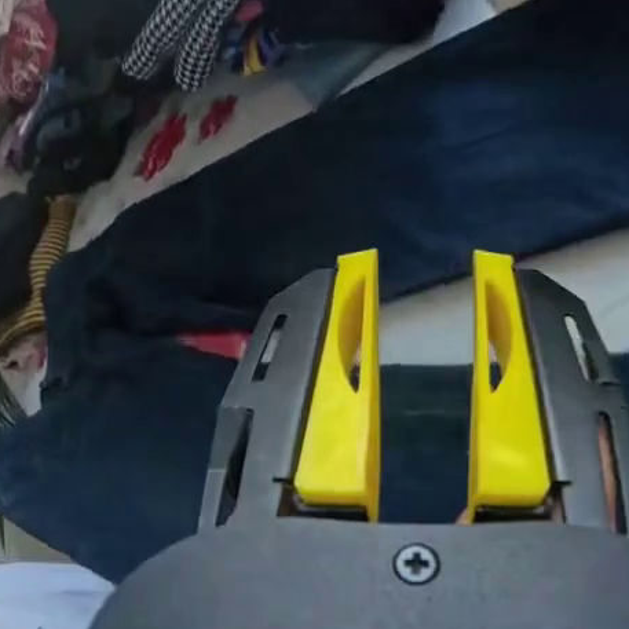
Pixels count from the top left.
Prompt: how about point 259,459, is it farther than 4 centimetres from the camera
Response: Yes

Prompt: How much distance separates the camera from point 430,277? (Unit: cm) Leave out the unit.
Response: 24.7

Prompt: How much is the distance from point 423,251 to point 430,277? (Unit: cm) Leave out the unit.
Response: 2.0

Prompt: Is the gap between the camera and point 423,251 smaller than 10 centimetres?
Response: No

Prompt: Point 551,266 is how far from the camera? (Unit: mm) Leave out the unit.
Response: 202

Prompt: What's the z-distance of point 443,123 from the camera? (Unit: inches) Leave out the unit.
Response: 10.4

